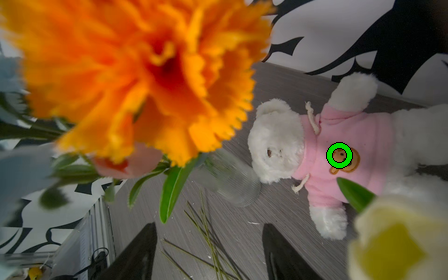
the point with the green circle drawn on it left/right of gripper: right
